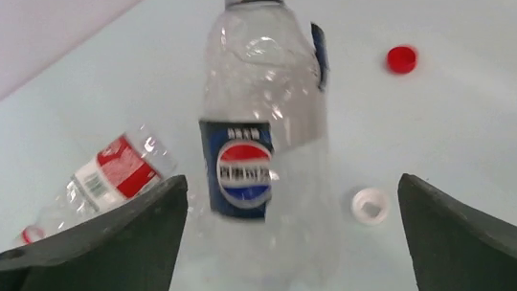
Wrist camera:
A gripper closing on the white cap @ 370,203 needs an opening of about 1.3 inches.
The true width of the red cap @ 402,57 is 1.2 inches.
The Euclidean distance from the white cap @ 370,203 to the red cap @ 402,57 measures 6.4 inches.
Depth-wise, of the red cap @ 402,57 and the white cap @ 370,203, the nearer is the white cap.
